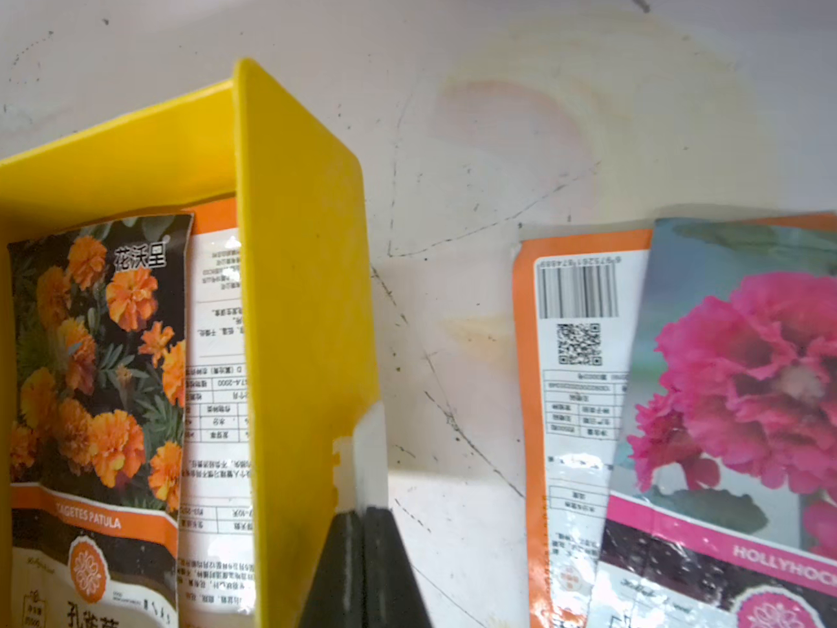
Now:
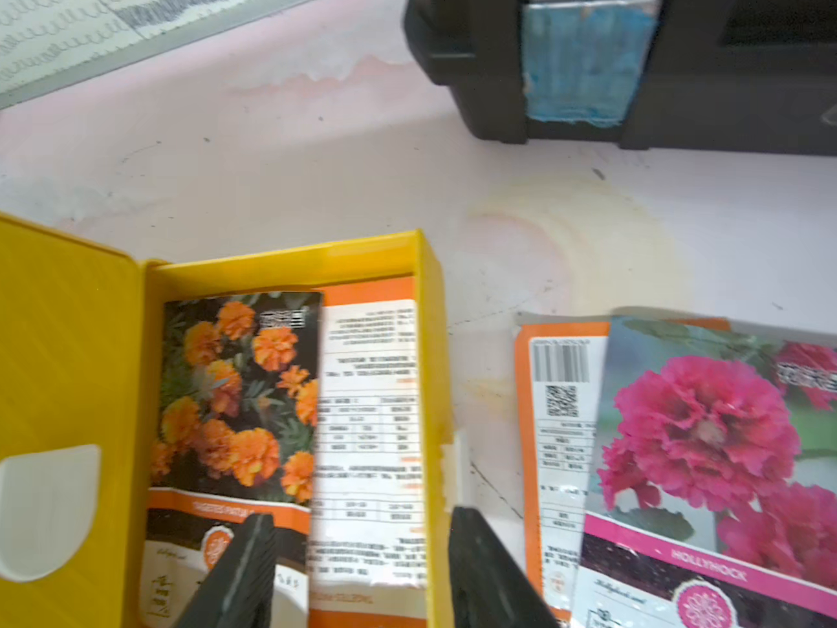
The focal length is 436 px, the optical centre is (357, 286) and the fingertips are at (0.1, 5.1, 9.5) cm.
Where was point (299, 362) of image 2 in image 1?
[162, 317]
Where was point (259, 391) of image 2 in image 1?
[118, 359]
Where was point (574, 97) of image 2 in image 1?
out of view
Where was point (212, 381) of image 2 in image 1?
[65, 347]
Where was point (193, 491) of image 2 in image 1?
[56, 490]
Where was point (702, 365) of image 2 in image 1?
[796, 286]
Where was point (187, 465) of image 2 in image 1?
[49, 457]
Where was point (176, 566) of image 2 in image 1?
[47, 580]
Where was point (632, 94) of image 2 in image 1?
out of view
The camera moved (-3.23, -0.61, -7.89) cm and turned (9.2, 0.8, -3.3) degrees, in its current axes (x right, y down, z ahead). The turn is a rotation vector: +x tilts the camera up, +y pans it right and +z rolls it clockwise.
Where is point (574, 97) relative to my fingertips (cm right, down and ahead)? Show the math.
Same point in image 1: out of view, so can't triangulate
Depth ≈ 20.3 cm
Right of the camera ≈ 10.1 cm
Down from the camera ≈ -8.2 cm
Offset = (right, down, depth) − fingertips = (10.1, -8.2, 20.3) − (0.1, 5.1, 9.5) = (10.0, -13.3, 10.8) cm
Between the fingers? no
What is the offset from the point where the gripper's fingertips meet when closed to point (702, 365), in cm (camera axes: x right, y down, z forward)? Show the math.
Same point in image 1: (796, 286)
Lens distortion: small
Corrected for the turn = (796, 286) rotated by (-9.2, -0.8, 3.3) degrees = (789, 381)
Disparity in x = 789 − 702 = 87 px
Pixels from centre = 789 − 357 = 432 px
Depth = (focal length × move right − pixels from centre × move ahead) ÷ disparity = (436 × (-3.23) − 432 × (-7.89)) ÷ 87 = (-1408.28 − (-3408.48)) ÷ 87 = 2000.2 ÷ 87 = 23.0 cm
Right of the camera ≈ 18.3 cm
Down from the camera ≈ 3.9 cm
Offset = (right, down, depth) − fingertips = (18.3, 3.9, 23.0) − (0.1, 5.1, 9.5) = (18.2, -1.2, 13.5) cm
Between the fingers? no
